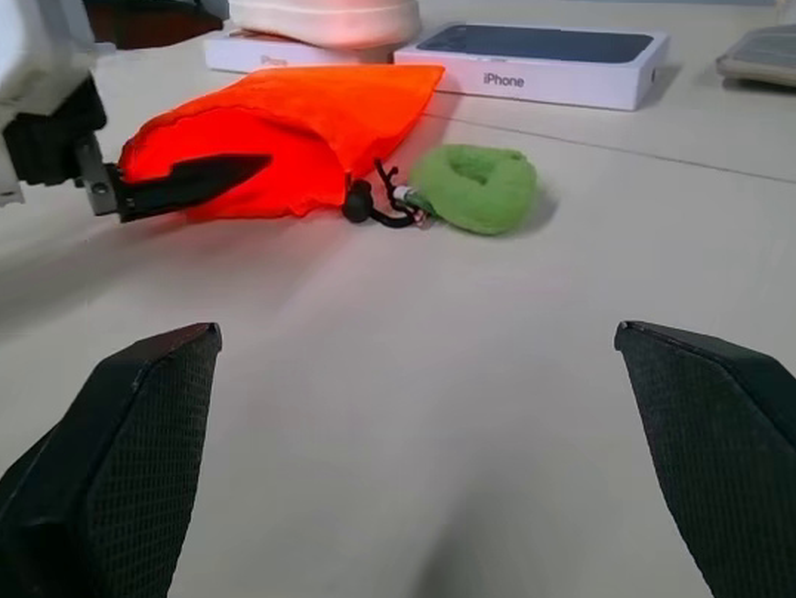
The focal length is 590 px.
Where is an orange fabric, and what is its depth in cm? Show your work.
Pixel: (323, 122)
Edge pixels: (124, 148), (405, 137)
Span in pixels = √((405 − 124)² + (148 − 137)²) = 281 px
Actual span ≈ 13.9 cm
Distance from the camera = focal length × actual span ÷ span in pixels = 590 × 13.9 ÷ 281 = 29.2 cm
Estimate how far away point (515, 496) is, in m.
0.15
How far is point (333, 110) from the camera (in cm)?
29.8
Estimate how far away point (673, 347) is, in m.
0.09
